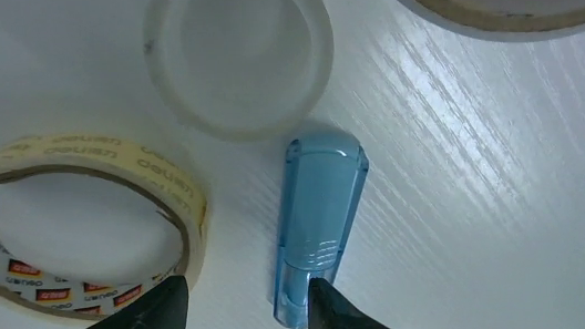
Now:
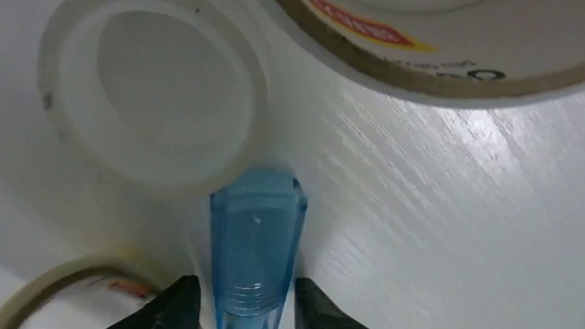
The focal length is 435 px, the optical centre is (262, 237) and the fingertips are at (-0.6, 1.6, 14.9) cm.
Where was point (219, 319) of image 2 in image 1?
[279, 270]
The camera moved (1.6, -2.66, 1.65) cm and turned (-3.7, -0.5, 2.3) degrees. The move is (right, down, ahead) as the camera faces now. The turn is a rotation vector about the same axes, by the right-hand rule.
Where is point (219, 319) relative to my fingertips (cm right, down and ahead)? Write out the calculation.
Match in image 1: (279, 270)
Lens distortion: small
With the camera's turn undone = (279, 270) rotated by (3.7, 0.5, -2.3) degrees = (283, 241)
Disparity in y = 241 - 319 = -78 px
Pixels from centre = 241 - 237 = 4 px
Depth = (focal length · move down - pixels from centre · move ahead) / disparity = (435 · (-2.66) - 4 · 1.65) / (-78) = (-1157.1 - 6.6) / (-78) = -1163.7 / (-78) = 14.9 cm
Right of the camera = (x - centre x) · depth / focal length = (219 - 262) · 14.9 / 435 = -1.5 cm
Down from the camera = (y - centre y) · depth / focal length = (319 - 237) · 14.9 / 435 = 2.8 cm
Offset = (right, down, depth) - fingertips = (-1.5, 2.8, 14.9) - (-0.6, 1.6, 14.9) = (-0.9, 1.2, 0.0) cm
If I closed now, would that point be between the fingertips? yes
